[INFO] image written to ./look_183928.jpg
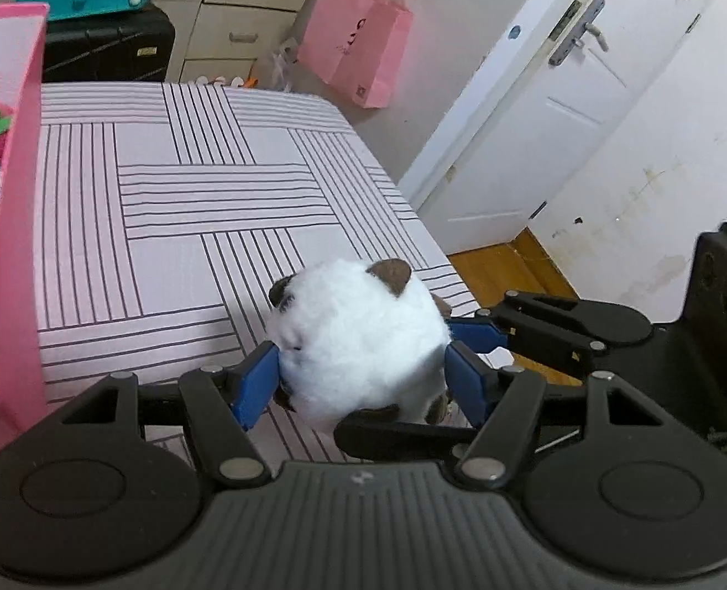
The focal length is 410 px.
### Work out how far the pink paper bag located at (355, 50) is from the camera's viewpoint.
About 88.3 cm.

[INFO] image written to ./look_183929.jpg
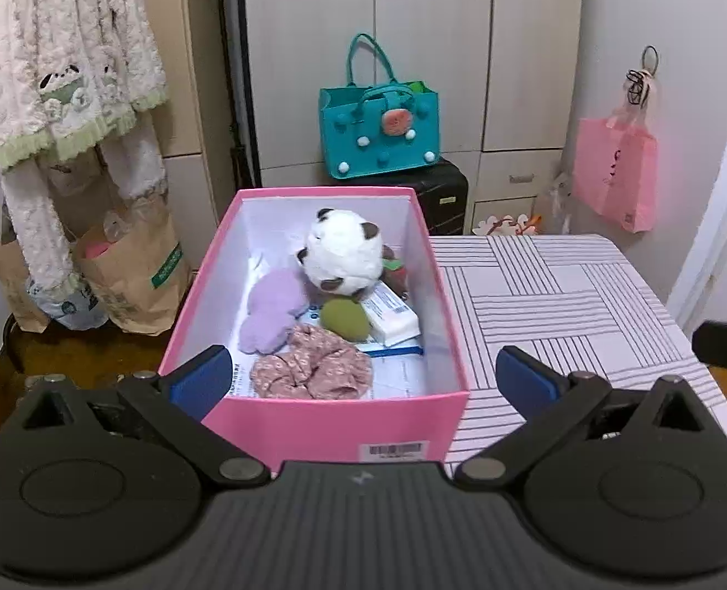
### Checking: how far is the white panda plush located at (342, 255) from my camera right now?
Its depth is about 36.4 cm.

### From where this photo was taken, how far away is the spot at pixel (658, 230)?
I'd say 90.5 cm.

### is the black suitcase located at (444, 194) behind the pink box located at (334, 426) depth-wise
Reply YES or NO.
YES

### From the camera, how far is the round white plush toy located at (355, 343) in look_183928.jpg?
I'd say 14.7 cm.

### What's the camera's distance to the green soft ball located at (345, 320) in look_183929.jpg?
The camera is 39.6 cm from the green soft ball located at (345, 320) in look_183929.jpg.

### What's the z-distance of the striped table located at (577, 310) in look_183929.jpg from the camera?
Approximately 46.5 cm.

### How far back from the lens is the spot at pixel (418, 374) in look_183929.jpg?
39.4 cm.

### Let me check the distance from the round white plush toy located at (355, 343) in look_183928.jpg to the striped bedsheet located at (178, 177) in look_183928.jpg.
~23.8 cm

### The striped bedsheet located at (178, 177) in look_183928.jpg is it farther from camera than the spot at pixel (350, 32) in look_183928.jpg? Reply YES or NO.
NO

